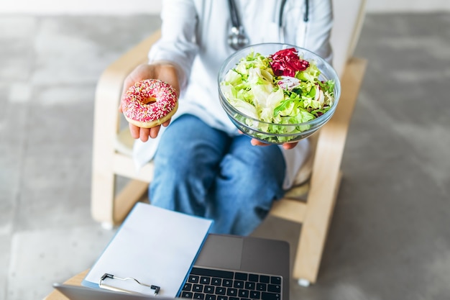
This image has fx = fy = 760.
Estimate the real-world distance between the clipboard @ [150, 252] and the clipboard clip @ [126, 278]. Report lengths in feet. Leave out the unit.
0.3
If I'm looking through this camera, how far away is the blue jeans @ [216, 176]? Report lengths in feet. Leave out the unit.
6.2
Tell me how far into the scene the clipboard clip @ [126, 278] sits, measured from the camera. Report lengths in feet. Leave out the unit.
4.5
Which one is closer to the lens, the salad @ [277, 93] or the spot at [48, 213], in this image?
salad @ [277, 93]
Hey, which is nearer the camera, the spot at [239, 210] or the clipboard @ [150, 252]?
clipboard @ [150, 252]
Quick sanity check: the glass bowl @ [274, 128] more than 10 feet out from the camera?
no
